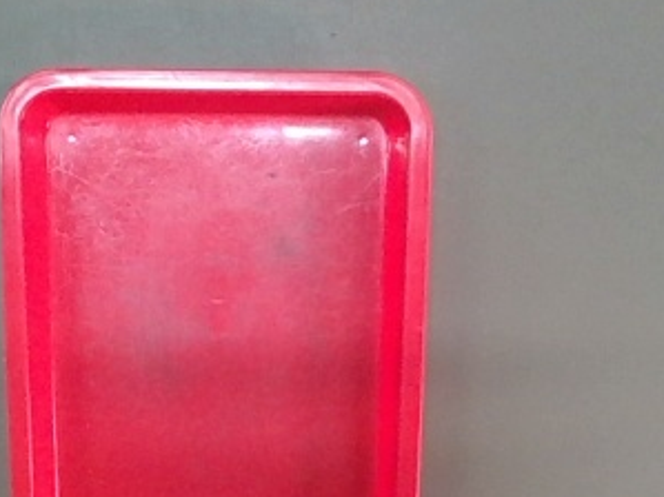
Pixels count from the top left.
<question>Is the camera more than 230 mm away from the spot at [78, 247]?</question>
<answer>Yes.</answer>
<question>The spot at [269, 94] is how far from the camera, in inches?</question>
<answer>21.3 in.</answer>
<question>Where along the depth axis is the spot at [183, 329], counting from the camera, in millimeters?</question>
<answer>562 mm.</answer>
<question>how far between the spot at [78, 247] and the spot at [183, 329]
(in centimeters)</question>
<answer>8.7 cm.</answer>
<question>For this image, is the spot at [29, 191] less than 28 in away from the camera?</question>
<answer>Yes.</answer>
